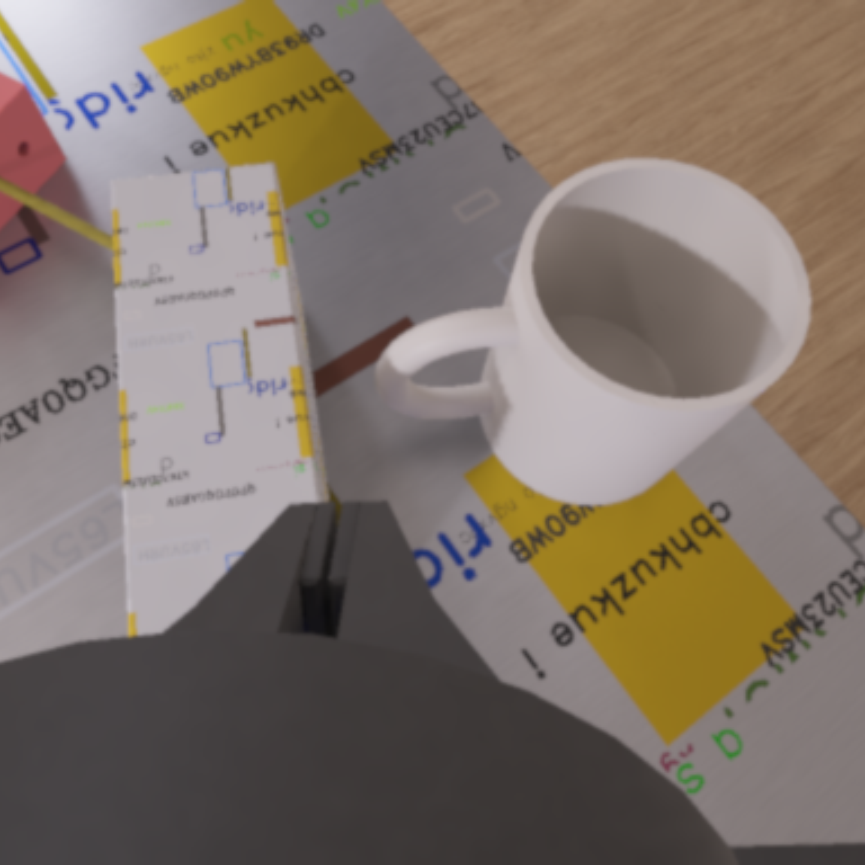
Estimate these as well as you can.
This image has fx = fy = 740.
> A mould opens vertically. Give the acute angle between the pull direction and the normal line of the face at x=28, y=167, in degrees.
89°.
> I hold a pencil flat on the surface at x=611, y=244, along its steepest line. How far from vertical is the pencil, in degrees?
0°.
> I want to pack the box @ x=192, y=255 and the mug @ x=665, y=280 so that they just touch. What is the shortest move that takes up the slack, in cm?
1.9 cm.
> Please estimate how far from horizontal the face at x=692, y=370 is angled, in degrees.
90°.
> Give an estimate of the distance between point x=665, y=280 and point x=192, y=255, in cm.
14.4 cm.
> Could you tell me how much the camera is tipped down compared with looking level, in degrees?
69°.
